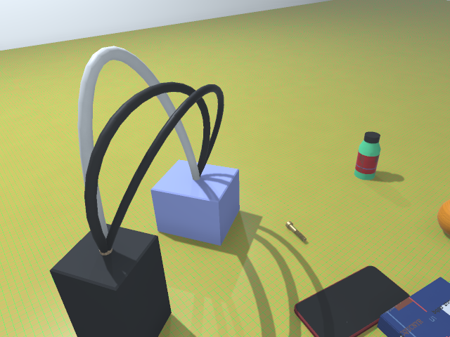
Tell me the distance from the camera to the bottle at pixel x=368, y=156. (in centimetres) Digits only.
72.1
Tell me the distance from the camera to the phone at pixel x=350, y=304. (in centimetres) Digits only.
47.5
Need depth of the bolt at pixel x=295, y=231 from the camera. (in centimetres) Digits only.
60.4
please estimate depth for the surface at x=420, y=302
(in centimetres) Digits only.
45.7
The surface at x=310, y=278 and the surface at x=29, y=155: how much farther off is the second one in centimetres? Digits only.
37.2
